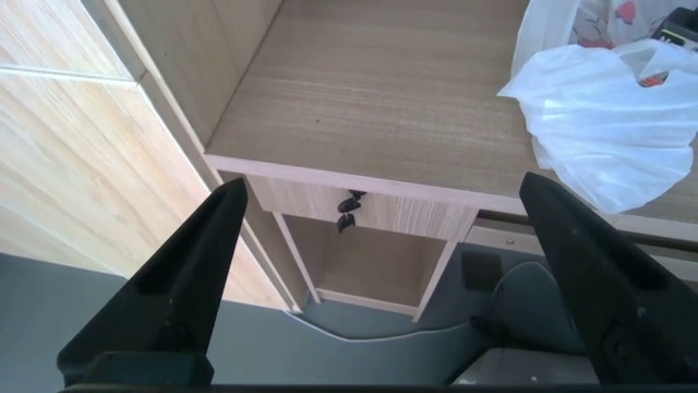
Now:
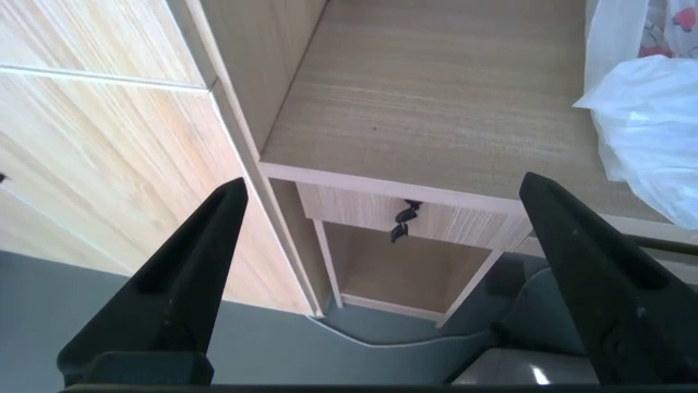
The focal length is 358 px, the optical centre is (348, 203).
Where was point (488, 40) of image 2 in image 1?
[438, 35]
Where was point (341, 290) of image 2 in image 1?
[316, 285]
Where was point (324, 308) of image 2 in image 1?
[301, 303]
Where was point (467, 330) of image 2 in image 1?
[443, 324]
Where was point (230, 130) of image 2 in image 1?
[167, 122]
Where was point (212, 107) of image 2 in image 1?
[143, 99]
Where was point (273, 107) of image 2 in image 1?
[219, 101]
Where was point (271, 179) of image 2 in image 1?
[220, 171]
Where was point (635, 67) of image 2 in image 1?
[551, 56]
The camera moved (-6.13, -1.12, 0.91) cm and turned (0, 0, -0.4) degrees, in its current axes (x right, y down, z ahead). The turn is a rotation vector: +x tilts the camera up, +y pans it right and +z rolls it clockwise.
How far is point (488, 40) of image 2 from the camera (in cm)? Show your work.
Same point in image 1: (438, 35)
Lens distortion: small
With the camera's turn undone = (438, 35) rotated by (0, 0, 0.4) degrees = (439, 36)
Parallax in x = 439 − 488 = -49 px
Pixels from centre = 439 − 348 = 91 px
Depth = (focal length × move right − pixels from centre × move ahead) ÷ parallax = (358 × (-6.13) − 91 × 0.91) ÷ (-49) = (-2194.54 − 82.81) ÷ (-49) = -2277.35 ÷ (-49) = 46.5 cm
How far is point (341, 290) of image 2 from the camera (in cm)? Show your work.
Same point in image 1: (316, 285)
Lens distortion: small
With the camera's turn undone = (316, 285) rotated by (0, 0, 0.4) degrees = (315, 285)
Parallax in x = 315 − 341 = -26 px
Pixels from centre = 315 − 348 = -33 px
Depth = (focal length × move right − pixels from centre × move ahead) ÷ parallax = (358 × (-6.13) − (-33) × 0.91) ÷ (-26) = (-2194.54 − (-30.03)) ÷ (-26) = -2164.51 ÷ (-26) = 83.3 cm
